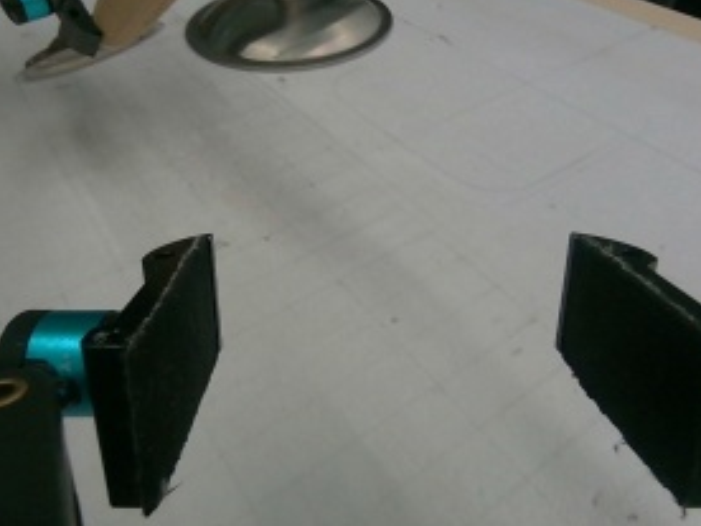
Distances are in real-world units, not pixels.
Distance (point (163, 288), point (333, 379)) - 11 cm
depth difference (point (247, 428) farther than point (49, 351)) - 10 cm
closer one (point (450, 207), point (557, 39)) - point (450, 207)
point (333, 379) camera range - 19 cm
point (405, 24) depth estimate - 39 cm
measured depth of point (163, 288) - 8 cm
point (247, 428) ↔ point (557, 39) distance - 32 cm
measured distance point (450, 207) to point (405, 24) - 20 cm
